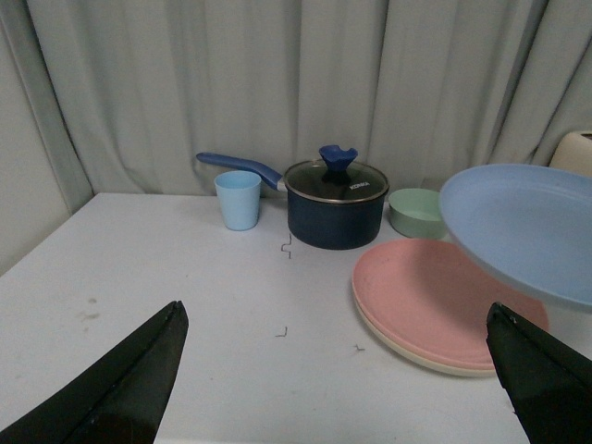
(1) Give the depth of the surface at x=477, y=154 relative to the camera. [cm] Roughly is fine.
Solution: Close to 65 cm.
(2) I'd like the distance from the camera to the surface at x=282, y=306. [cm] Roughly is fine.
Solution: Depth: 46 cm.
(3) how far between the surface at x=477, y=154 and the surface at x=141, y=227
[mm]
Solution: ~602 mm
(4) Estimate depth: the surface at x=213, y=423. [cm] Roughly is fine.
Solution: It's about 34 cm away.
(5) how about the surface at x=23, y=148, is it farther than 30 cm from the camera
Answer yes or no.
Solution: yes
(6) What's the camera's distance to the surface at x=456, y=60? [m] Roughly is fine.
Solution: Depth: 0.57 m.
